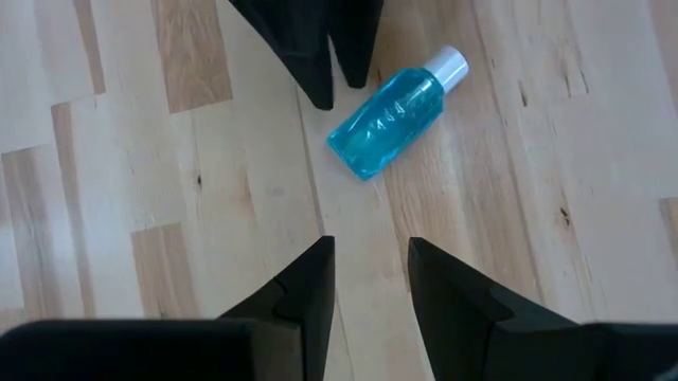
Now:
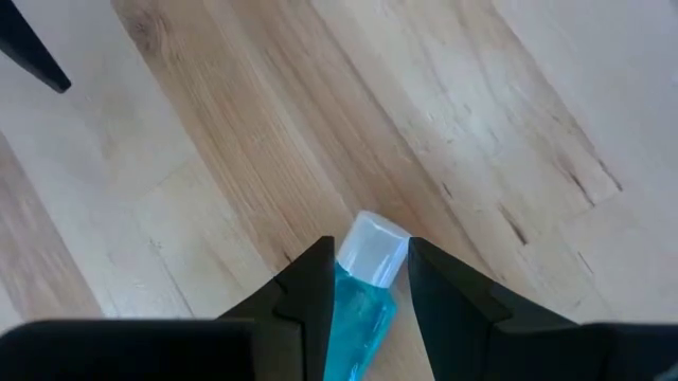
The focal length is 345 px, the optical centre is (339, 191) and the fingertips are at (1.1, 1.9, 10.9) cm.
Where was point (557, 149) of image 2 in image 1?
[562, 57]
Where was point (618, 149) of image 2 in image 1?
[594, 69]
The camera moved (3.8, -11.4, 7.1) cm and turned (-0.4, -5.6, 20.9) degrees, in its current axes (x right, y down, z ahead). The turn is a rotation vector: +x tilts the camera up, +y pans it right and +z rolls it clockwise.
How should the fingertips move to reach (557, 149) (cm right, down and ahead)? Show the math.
Match in image 1: (562, 57)
Lens distortion: small
With the camera's turn undone = (562, 57) rotated by (0.4, 5.6, -20.9) degrees = (544, -36)
Parallax in y = -36 - 149 = -185 px
Pixels from centre = -36 - 191 = -227 px
Depth = (focal length · move down - pixels from centre · move ahead) / parallax = (345 · (-11.4) - (-227) · 7.1) / (-185) = (-3933 - (-1611.7)) / (-185) = -2321.3 / (-185) = 12.5 cm
Right of the camera = (x - centre x) · depth / focal length = (557 - 339) · 12.5 / 345 = 7.9 cm
Down from the camera = (y - centre y) · depth / focal length = (149 - 191) · 12.5 / 345 = -1.5 cm
Offset = (right, down, depth) - fingertips = (7.9, -1.5, 12.5) - (1.1, 1.9, 10.9) = (6.8, -3.4, 1.6) cm
Would the fingertips close on that exact spot? no
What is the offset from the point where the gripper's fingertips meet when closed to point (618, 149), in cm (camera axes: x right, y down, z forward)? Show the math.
Match in image 1: (594, 69)
Lens distortion: small
With the camera's turn undone = (594, 69) rotated by (0.4, 5.6, -20.9) degrees = (583, -39)
Parallax in y = -39 - 149 = -188 px
Pixels from centre = -39 - 191 = -230 px
Depth = (focal length · move down - pixels from centre · move ahead) / parallax = (345 · (-11.4) - (-230) · 7.1) / (-188) = (-3933 - (-1633)) / (-188) = -2300 / (-188) = 12.2 cm
Right of the camera = (x - centre x) · depth / focal length = (618 - 339) · 12.2 / 345 = 9.9 cm
Down from the camera = (y - centre y) · depth / focal length = (149 - 191) · 12.2 / 345 = -1.5 cm
Offset = (right, down, depth) - fingertips = (9.9, -1.5, 12.2) - (1.1, 1.9, 10.9) = (8.8, -3.4, 1.3) cm
Would the fingertips close on that exact spot? no
